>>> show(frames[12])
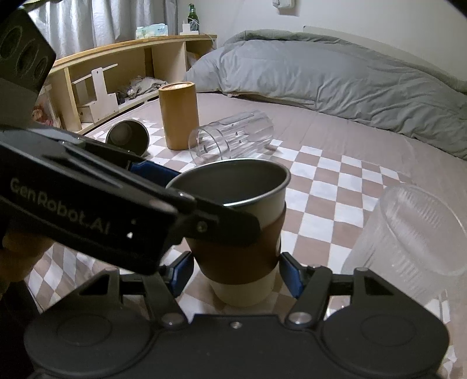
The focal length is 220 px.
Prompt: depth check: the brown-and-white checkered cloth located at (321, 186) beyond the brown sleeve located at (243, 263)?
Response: yes

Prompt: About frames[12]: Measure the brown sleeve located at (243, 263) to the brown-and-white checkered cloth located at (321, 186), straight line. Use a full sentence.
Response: distance from the brown sleeve located at (243, 263) to the brown-and-white checkered cloth located at (321, 186) is roughly 9.0 inches

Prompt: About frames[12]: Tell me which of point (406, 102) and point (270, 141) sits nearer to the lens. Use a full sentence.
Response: Comparing point (406, 102) with point (270, 141), the nearer to the camera is point (270, 141).

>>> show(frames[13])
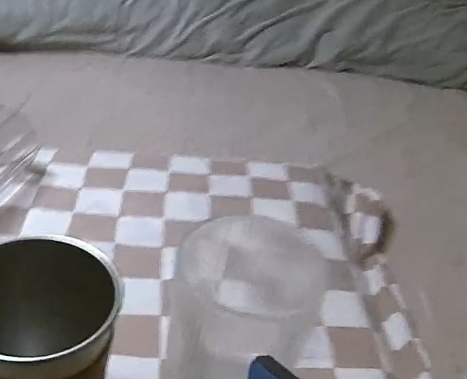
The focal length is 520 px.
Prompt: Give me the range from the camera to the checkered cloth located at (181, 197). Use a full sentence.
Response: In camera coordinates, the checkered cloth located at (181, 197) has a depth of 18.9 inches.

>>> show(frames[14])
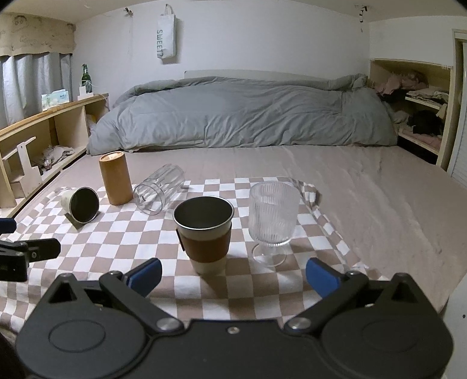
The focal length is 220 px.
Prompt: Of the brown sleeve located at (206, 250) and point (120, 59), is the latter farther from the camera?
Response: yes

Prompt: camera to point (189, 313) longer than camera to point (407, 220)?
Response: no

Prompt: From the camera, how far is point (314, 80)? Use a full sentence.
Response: Along the camera's viewing axis, point (314, 80) is 53.1 inches out.

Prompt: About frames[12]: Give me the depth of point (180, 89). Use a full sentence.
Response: The camera sees point (180, 89) at a depth of 12.7 inches.

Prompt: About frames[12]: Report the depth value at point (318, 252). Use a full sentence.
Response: Looking through the camera, point (318, 252) is about 8.6 inches away.

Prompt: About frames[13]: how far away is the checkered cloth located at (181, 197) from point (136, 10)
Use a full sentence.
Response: The estimated distance from the checkered cloth located at (181, 197) to point (136, 10) is 25.9 inches.

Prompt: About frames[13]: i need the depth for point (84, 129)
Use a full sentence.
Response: Point (84, 129) has a depth from the camera of 29.4 inches.

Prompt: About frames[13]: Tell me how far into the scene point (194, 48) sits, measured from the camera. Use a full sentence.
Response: By my estimate, point (194, 48) is 41.1 inches from the camera.

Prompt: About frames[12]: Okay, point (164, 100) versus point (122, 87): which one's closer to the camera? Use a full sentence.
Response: Of point (164, 100) and point (122, 87), the lower depth value goes to point (164, 100).

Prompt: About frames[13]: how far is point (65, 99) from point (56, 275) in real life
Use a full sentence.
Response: Going straight from point (56, 275) to point (65, 99) covers 25.0 inches.

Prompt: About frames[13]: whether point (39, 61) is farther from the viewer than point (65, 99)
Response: yes

